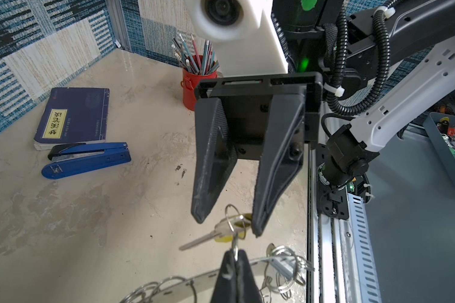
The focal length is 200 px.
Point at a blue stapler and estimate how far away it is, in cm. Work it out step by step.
Position in the image: (77, 158)
Opposite edges: (80, 143), (87, 171)
Span in the image = sqrt((87 - 80)^2 + (171 - 143)^2) = 29 px
True span: about 5.9 cm
Depth = focal length * true span / span in the image = 200 * 5.9 / 29 = 40.7 cm
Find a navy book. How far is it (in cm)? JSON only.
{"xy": [73, 121], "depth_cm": 48.8}
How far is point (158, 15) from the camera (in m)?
0.676
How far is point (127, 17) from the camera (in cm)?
71.1
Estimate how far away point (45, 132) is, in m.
0.450
